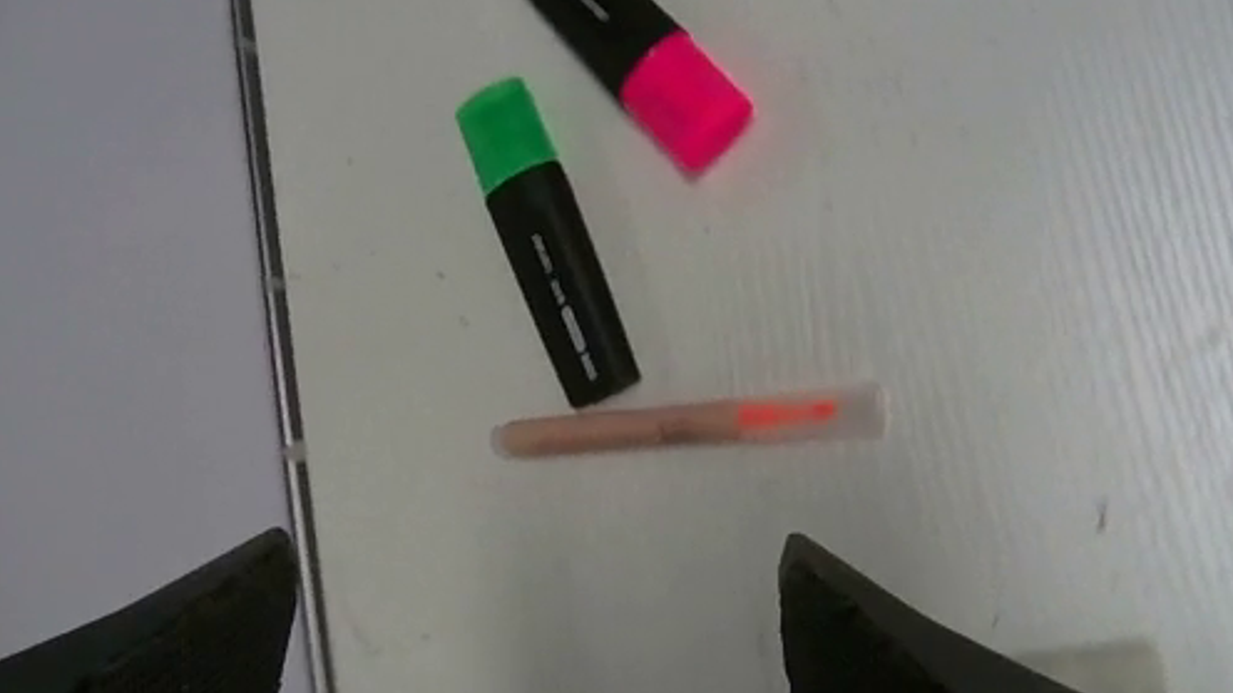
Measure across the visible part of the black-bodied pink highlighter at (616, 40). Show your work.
Physical size ≈ 2.6 cm
Edges: (588, 66), (654, 5)
Apparent size = √((654 - 588)² + (66 - 5)²) = 90 px
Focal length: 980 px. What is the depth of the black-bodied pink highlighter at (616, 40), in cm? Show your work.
Depth = focal length × physical size / apparent size = 980 × 2.6 / 90 = 28.3 cm
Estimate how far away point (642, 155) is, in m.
0.299
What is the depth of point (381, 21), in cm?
34.6
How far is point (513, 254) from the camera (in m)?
0.303
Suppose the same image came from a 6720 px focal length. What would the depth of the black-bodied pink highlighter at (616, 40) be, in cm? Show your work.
Depth = focal length × physical size / apparent size = 6720 × 2.6 / 90 = 194.1 cm
